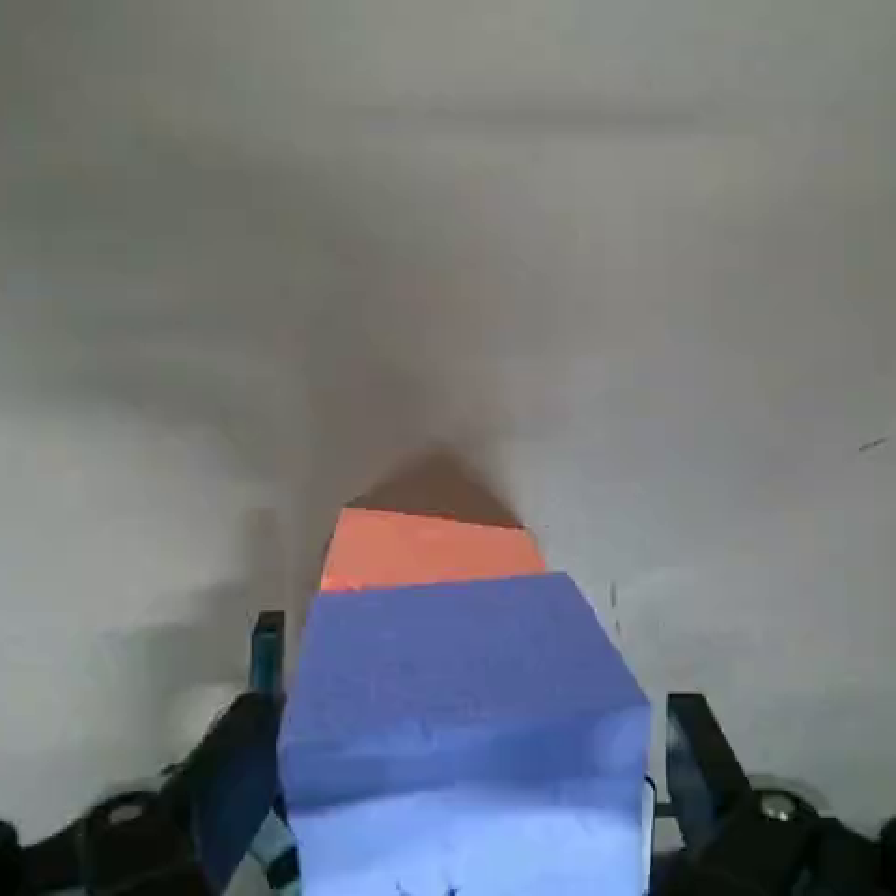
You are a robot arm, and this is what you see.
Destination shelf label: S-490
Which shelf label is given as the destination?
The destination shelf label is S-490.
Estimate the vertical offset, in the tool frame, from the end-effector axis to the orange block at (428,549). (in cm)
2.2 centimetres up
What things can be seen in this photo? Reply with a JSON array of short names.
["blue-purple block", "orange block", "black gripper jaws", "pale grey surface"]
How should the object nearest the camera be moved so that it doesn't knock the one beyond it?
Grip its sides and lift straight up
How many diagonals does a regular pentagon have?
Five
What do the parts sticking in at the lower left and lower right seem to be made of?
Mostly black plastic
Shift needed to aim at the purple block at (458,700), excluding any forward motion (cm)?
0.1 centimetres to the left, then 1.8 centimetres up
